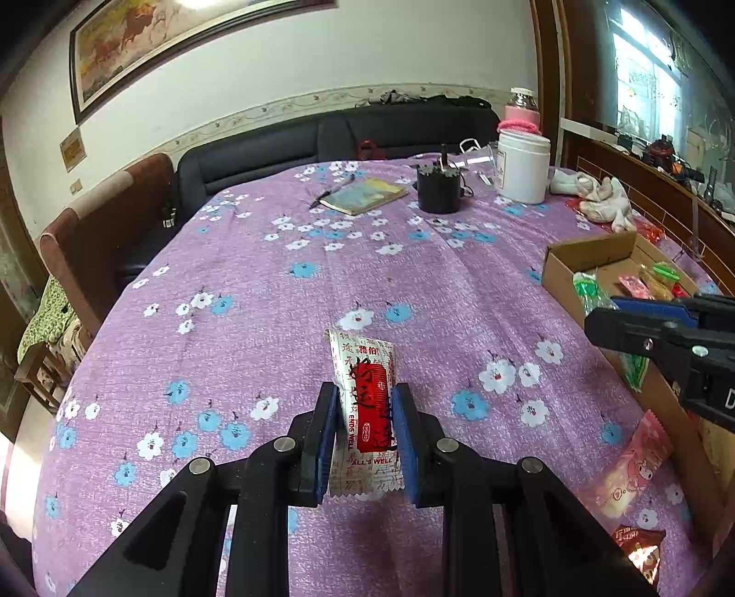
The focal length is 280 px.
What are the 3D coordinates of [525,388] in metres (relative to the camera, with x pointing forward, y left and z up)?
(0.158, -0.105, -0.046)

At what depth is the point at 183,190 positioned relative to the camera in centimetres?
118.6

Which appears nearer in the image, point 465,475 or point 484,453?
point 465,475

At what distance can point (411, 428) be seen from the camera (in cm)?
8.9

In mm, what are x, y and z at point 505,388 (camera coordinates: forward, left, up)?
(160, -90, -46)

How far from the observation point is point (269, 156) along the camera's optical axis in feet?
3.874

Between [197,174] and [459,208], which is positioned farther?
[197,174]

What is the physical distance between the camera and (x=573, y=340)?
17.3cm

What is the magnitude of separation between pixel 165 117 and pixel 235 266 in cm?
176.9

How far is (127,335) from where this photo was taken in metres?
0.223

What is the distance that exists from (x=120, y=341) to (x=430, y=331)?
0.308 m

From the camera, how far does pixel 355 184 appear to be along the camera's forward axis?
16.91 inches

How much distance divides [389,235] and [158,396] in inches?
10.95

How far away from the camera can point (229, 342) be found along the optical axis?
0.212 m

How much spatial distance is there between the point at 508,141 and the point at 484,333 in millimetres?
316

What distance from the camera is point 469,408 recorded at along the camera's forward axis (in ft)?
0.504

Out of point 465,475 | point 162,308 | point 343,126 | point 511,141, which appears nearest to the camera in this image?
point 465,475

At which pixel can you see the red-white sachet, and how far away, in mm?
(365, 404), 112 mm
